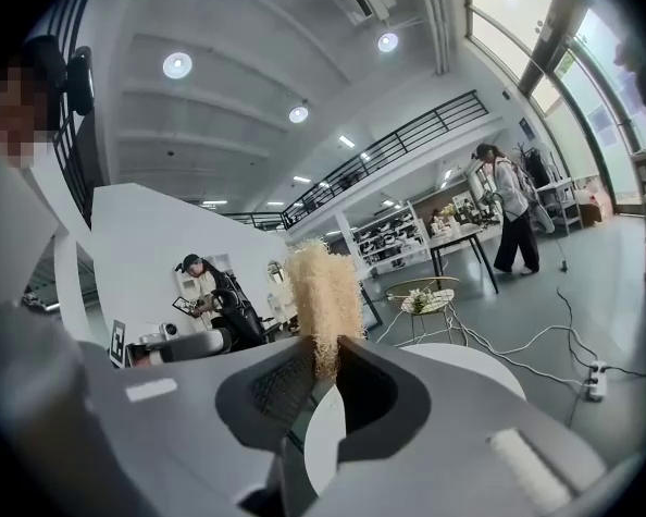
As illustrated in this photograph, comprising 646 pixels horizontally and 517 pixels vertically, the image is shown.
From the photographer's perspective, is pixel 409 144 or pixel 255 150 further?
pixel 255 150

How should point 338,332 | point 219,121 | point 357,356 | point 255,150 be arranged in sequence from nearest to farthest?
point 357,356 → point 338,332 → point 219,121 → point 255,150

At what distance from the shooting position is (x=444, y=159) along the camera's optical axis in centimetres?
295.4

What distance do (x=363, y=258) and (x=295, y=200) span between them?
3.259 metres

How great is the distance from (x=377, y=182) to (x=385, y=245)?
1.659 metres

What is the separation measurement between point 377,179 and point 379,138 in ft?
3.675

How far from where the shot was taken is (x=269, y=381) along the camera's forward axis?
6.1 cm

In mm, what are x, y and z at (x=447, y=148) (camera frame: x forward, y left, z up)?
(2680, -2737, 2424)

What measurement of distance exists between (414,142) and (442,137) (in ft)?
2.159

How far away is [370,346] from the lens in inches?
3.52

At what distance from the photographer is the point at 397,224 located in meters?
4.004

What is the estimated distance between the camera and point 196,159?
3.704 metres

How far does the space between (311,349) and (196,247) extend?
3.455 m

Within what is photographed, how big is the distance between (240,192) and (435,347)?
267.10 inches

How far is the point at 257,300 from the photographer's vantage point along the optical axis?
10.142ft

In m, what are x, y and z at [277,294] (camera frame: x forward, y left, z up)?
(3.496, 0.988, -0.785)

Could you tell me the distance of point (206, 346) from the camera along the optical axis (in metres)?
0.132

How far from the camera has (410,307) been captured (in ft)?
3.434

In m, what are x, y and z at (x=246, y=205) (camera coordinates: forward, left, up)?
(5.947, 3.000, 2.074)

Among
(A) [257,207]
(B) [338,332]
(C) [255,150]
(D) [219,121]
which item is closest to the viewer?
(B) [338,332]

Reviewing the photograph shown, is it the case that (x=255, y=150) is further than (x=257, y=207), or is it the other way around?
(x=257, y=207)

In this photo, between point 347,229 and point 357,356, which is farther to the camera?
point 347,229

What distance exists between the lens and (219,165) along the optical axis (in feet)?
14.159
